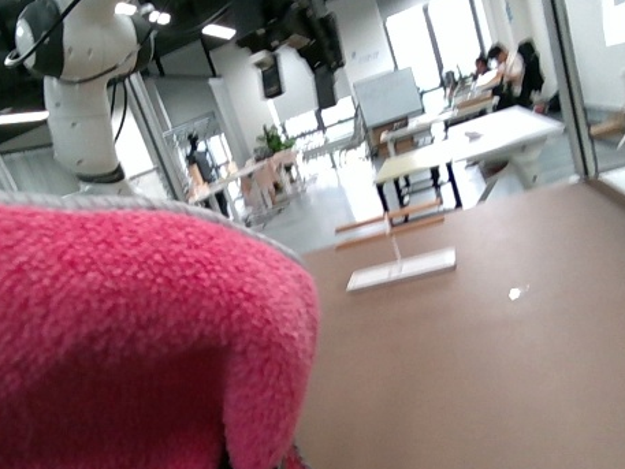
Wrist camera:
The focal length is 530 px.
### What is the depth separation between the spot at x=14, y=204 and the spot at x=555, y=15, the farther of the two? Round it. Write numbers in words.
One hundred twenty-one centimetres.

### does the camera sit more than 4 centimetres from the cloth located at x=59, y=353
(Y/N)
Y.

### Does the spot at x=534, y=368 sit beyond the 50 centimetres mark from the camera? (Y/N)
Y.

